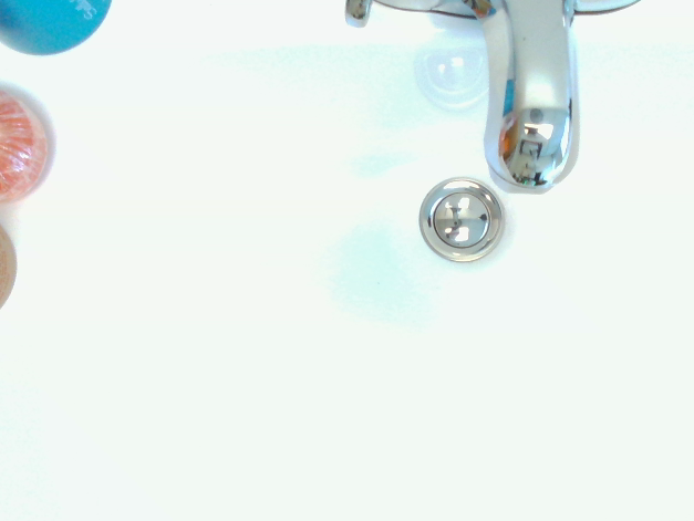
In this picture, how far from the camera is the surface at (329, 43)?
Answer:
around 50.4 centimetres
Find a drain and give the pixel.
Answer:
(461, 220)
